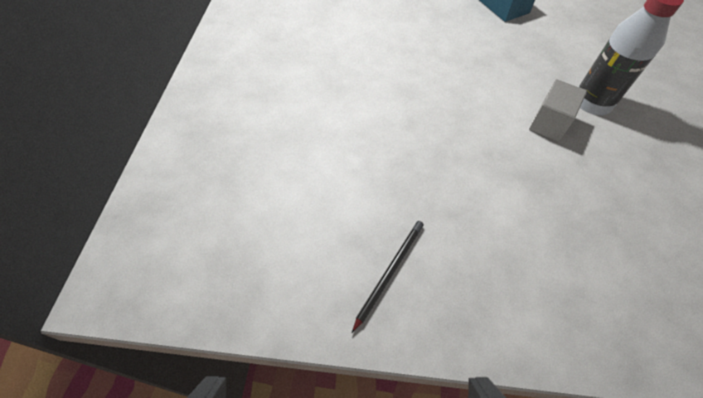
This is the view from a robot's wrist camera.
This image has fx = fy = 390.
Quick one: depth of the bottle at (627, 55)? [inches]
17.0 inches

Find the real distance, not the image one, between the bottle at (627, 55) and the pen at (387, 275). [inches]
14.1 inches

Can you tell how far the pen at (387, 275) is from the camera? [inches]
14.8 inches

What distance separates pixel (36, 160) from the block at (558, 110)? [inches]
20.4 inches

Tell me the distance from the camera to pixel (36, 160). [inches]
13.1 inches

So is the block at (558, 110) further from the camera than 8.6 inches, would you say?
yes

Relative to pixel (271, 345), how far back does pixel (327, 88) sit? [inches]
6.9 inches

How far away does pixel (319, 247) sit from the point where this was shot? [inches]
15.8 inches

